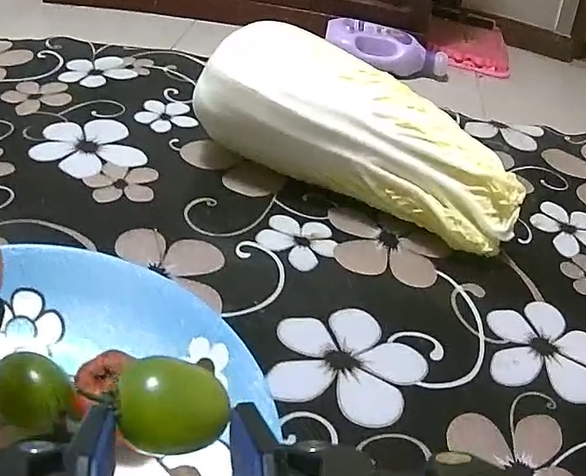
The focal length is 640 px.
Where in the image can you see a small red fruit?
(100, 376)

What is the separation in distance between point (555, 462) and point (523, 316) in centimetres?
9.2

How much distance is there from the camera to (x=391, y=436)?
0.266m

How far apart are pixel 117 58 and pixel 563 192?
0.369 metres

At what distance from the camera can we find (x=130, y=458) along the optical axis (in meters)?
0.231

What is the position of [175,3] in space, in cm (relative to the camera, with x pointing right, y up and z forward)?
(-31.9, 68.6, 176.7)

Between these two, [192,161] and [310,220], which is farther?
[192,161]

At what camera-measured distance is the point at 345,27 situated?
1.639 metres

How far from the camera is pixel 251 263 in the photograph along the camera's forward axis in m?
0.339

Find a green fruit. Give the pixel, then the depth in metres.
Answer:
[174, 404], 0.139 metres

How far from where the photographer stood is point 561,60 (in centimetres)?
202.4

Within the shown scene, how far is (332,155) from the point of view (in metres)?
0.360

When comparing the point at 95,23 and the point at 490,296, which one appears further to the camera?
the point at 95,23

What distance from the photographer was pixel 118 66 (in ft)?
1.645

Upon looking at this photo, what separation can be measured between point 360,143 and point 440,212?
0.058 meters

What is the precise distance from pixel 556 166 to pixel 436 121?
165mm

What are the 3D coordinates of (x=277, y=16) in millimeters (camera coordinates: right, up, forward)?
(-28, 621, 1738)

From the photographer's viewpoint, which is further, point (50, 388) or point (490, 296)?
point (490, 296)

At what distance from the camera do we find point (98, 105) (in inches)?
17.51
